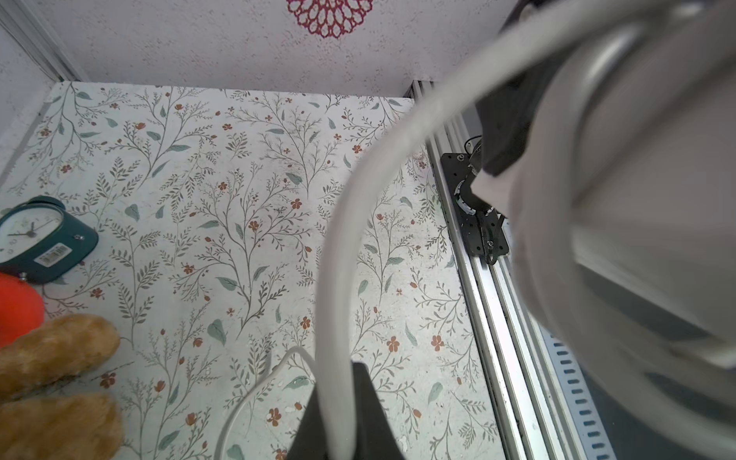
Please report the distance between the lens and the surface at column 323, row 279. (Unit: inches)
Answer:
Roughly 3 inches from the viewpoint.
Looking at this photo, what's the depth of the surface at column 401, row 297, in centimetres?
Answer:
Around 39 centimetres.
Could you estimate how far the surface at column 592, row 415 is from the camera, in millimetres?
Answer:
That's 364 millimetres.
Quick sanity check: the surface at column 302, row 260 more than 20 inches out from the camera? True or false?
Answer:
false
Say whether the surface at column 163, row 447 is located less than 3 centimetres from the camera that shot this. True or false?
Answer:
false
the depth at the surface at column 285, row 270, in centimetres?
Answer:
About 38 centimetres from the camera.
